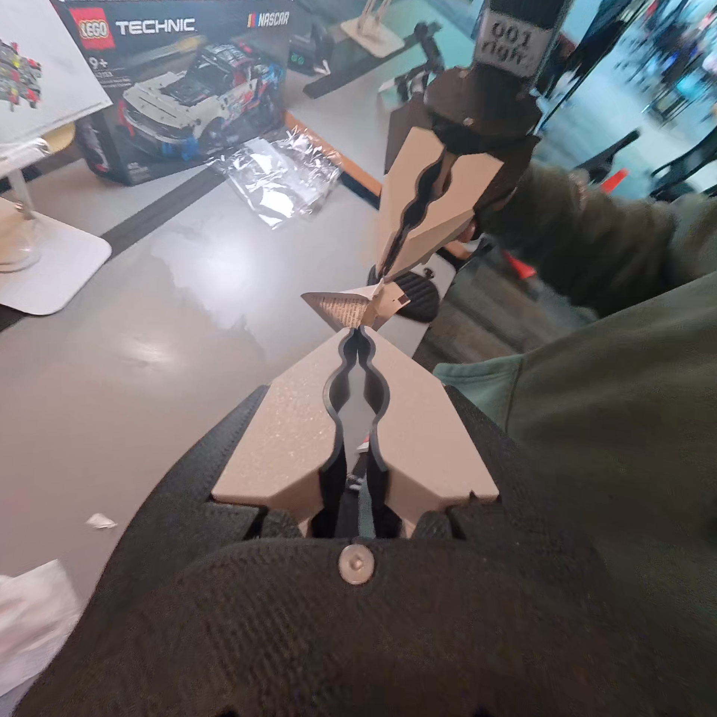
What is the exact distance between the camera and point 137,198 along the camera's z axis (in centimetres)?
58.8

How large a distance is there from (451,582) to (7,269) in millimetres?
713

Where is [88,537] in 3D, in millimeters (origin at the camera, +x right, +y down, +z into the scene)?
(-349, 231, 388)

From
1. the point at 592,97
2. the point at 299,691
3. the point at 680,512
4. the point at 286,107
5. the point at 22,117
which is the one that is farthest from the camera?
the point at 592,97

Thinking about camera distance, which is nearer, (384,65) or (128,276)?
(128,276)

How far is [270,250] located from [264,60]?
1.185ft

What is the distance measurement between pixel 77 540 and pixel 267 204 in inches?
26.27

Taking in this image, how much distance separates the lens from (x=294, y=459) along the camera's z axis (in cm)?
7.2

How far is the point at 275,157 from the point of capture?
70.1cm

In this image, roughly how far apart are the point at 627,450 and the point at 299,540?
239 mm

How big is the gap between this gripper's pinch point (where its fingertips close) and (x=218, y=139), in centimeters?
74.2

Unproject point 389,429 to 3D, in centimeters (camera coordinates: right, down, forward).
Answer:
(0.8, 1.9, 8.1)

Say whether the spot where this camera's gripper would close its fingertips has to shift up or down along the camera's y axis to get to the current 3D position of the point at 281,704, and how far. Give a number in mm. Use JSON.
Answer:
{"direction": "down", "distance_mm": 57}

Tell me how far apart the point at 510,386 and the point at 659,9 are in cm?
777.4

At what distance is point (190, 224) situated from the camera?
605 millimetres

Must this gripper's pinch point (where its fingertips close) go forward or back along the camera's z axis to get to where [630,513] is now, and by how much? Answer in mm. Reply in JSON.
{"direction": "forward", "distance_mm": 32}

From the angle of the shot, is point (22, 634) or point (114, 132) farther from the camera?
point (114, 132)

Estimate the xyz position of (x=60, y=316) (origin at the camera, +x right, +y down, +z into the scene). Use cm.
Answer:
(-46.6, -6.5, 47.0)

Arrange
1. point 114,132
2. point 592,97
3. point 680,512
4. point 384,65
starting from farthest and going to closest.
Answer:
point 592,97 > point 384,65 > point 114,132 > point 680,512

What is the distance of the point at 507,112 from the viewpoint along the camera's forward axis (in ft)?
0.616

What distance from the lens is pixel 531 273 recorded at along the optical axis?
83.43 inches

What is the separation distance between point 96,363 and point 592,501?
625mm

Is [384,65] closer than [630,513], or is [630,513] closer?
[630,513]

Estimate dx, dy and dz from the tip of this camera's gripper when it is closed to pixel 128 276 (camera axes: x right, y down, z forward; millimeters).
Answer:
(-403, -129, 374)

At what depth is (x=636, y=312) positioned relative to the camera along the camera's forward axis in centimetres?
23.9

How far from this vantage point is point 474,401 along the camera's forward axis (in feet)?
1.040

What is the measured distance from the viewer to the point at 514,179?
0.179 meters
